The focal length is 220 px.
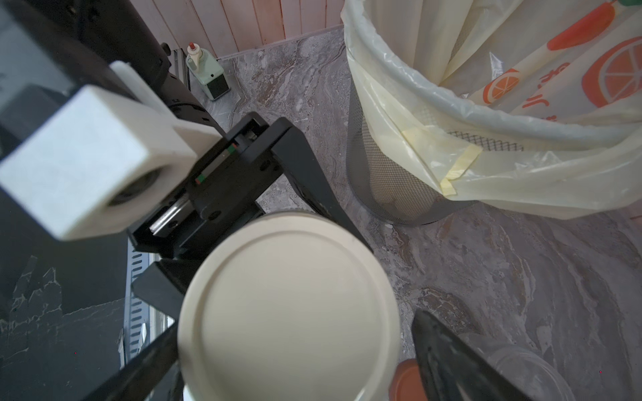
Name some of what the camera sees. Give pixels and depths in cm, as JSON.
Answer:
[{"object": "cream lid", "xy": [288, 312], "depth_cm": 8.3}]

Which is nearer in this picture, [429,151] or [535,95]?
[429,151]

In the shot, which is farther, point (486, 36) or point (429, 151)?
point (486, 36)

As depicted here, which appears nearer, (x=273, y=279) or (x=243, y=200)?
(x=273, y=279)

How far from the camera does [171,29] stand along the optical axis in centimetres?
54.7

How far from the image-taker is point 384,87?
0.168m

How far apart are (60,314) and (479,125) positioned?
2.096 feet

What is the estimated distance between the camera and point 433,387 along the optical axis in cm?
8.2

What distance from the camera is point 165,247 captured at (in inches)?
5.39

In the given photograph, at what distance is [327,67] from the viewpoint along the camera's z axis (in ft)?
1.750

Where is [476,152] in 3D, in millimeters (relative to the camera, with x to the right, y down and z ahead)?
(118, -29, 156)

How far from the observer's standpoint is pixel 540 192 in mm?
136

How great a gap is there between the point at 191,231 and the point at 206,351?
0.230 feet

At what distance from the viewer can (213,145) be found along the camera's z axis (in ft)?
0.431

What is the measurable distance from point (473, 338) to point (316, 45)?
0.634 meters

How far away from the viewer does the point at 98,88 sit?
54mm

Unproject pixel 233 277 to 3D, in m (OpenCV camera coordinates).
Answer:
(-0.027, 0.027, 0.082)

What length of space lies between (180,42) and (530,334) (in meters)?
0.899
